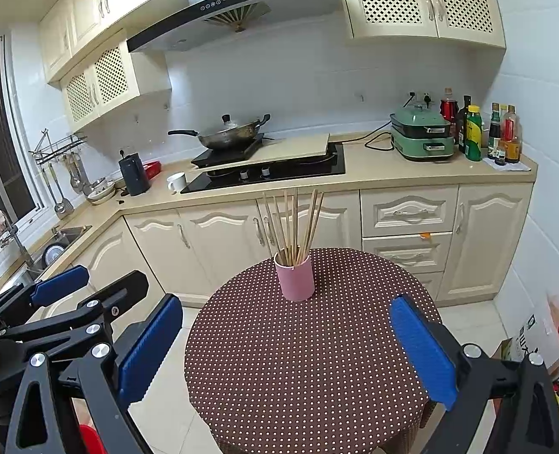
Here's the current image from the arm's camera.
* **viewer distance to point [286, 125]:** 54 inches
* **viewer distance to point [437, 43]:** 36 inches
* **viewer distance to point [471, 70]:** 36 inches
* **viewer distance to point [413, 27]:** 28 inches
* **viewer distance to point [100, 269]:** 42 inches
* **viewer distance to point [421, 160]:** 37 inches
